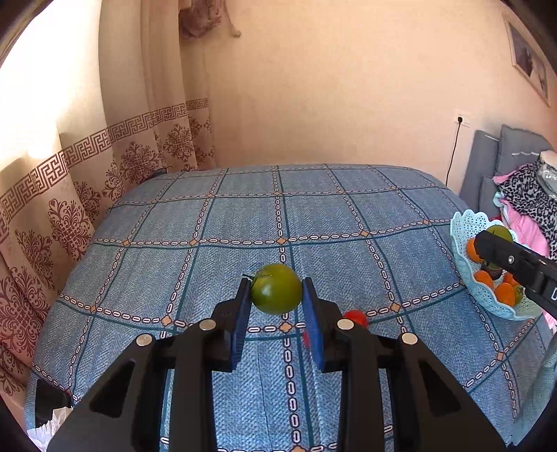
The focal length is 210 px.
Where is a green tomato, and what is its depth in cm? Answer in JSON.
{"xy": [276, 289], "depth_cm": 10.8}
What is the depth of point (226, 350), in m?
0.07
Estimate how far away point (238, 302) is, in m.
0.10
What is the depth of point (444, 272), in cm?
22.8
